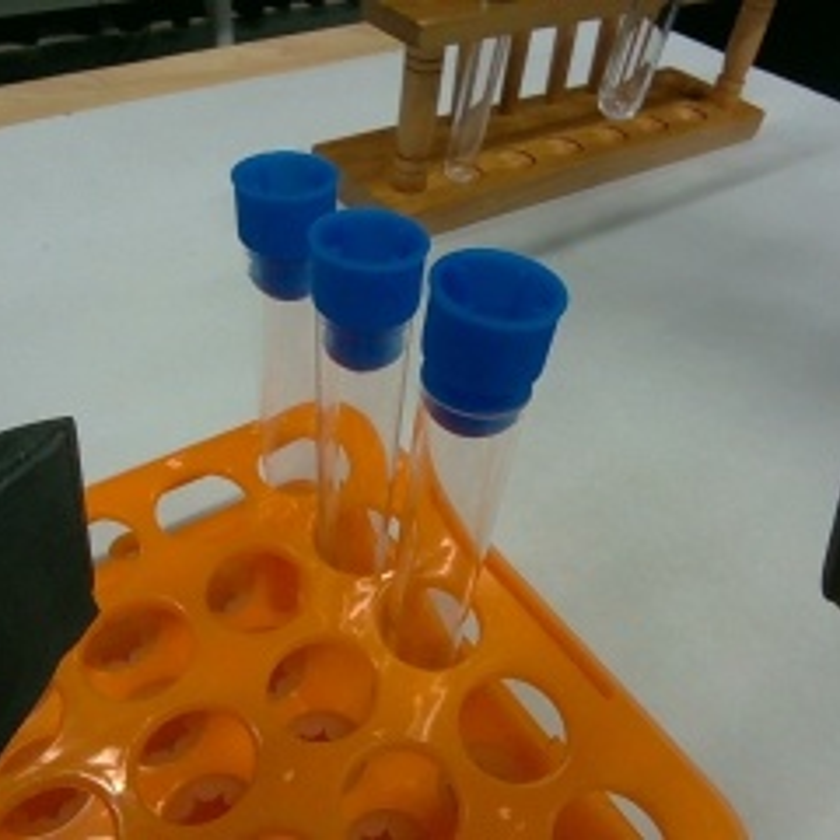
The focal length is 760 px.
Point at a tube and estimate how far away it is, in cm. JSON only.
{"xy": [495, 306], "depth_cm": 9.1}
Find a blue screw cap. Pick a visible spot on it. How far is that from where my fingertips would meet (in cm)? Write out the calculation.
Where the fingertips would meet: at (449, 472), depth ≈ 11.4 cm
Blue screw cap: at (285, 183), depth ≈ 11.7 cm
Ahead = object depth - fingertip depth = 11.7 - 11.4 = 0.3 cm
Right of the fingertips ≈ -2.5 cm
Down from the fingertips ≈ -4.4 cm
Total distance = √(ahead² + right² + down²) = √(0.3² + (-2.5)² + (-4.4)²) = 5.1 cm
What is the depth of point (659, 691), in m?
0.18
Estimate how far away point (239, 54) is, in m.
0.49
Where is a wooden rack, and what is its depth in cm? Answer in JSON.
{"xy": [558, 148], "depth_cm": 35.7}
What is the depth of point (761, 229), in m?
0.34
